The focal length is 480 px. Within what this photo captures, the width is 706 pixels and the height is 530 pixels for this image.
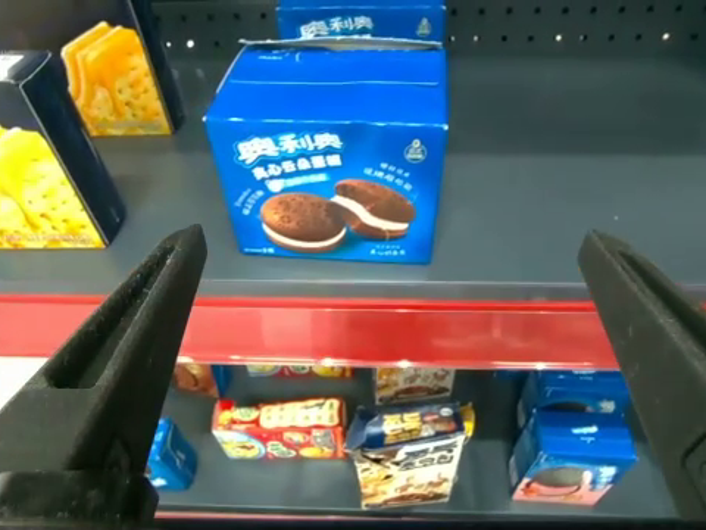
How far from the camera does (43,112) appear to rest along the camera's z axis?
23.2cm

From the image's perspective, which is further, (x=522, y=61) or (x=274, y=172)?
(x=522, y=61)

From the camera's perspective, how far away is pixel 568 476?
1.629ft

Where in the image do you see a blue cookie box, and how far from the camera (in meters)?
(344,155), 0.225 meters

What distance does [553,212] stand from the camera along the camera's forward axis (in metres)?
0.298

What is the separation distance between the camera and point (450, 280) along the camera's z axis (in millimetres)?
262

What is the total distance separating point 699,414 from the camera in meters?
0.081

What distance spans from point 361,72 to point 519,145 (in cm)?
15.9

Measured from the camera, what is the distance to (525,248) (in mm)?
277

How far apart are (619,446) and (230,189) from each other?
454 millimetres

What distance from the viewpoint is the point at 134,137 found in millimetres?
366

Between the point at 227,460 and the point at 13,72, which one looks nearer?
the point at 13,72

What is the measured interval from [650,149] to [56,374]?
1.245 ft

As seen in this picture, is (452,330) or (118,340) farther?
(452,330)

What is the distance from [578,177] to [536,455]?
0.302 m

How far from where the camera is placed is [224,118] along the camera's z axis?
0.217 m

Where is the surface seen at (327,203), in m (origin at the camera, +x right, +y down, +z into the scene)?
(-0.013, -0.031, 0.246)

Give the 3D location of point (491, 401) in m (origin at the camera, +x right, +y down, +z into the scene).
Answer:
(0.184, 0.180, 0.633)
